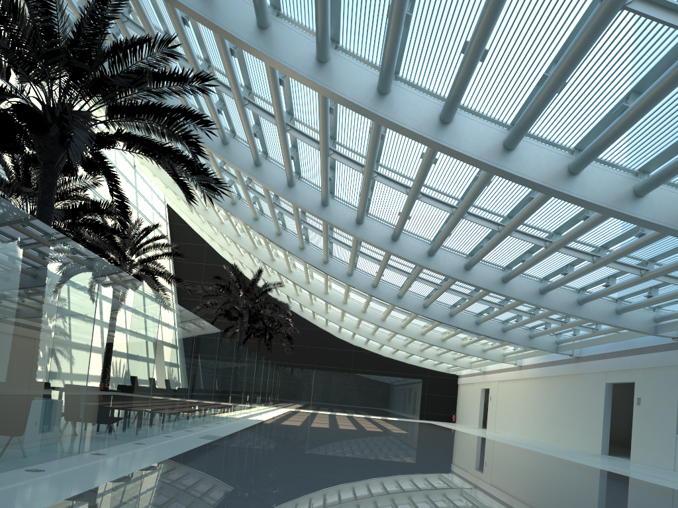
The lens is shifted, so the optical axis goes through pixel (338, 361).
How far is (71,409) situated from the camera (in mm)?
7317

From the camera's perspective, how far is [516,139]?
302 inches

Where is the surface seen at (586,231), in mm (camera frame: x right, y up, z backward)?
(4139, 2180, -9661)

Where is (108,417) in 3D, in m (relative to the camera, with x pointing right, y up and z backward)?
(-3.42, -0.84, -8.56)

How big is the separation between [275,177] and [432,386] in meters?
26.6

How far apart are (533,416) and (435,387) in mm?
14668

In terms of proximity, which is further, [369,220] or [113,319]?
[369,220]

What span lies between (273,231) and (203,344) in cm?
715

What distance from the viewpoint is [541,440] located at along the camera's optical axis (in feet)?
75.7

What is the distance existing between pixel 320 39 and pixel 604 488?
8111 millimetres

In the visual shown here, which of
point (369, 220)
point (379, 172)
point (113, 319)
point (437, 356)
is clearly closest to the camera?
point (113, 319)

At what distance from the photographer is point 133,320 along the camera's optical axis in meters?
9.25

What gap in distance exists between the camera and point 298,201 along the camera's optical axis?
46.2 ft

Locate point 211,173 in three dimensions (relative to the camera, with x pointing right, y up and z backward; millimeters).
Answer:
(-2146, 3164, -9720)

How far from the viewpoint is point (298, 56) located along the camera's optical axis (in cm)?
801

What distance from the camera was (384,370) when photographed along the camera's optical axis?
127ft

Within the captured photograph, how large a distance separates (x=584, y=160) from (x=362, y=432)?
13.0 m

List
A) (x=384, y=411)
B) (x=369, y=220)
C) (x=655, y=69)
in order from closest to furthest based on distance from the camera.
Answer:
1. (x=655, y=69)
2. (x=369, y=220)
3. (x=384, y=411)

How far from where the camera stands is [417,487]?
7.79 metres

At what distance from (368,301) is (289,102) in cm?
1279

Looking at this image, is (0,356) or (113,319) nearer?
(0,356)

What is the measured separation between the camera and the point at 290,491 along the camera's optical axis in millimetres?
6568

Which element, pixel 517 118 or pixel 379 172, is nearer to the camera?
pixel 517 118
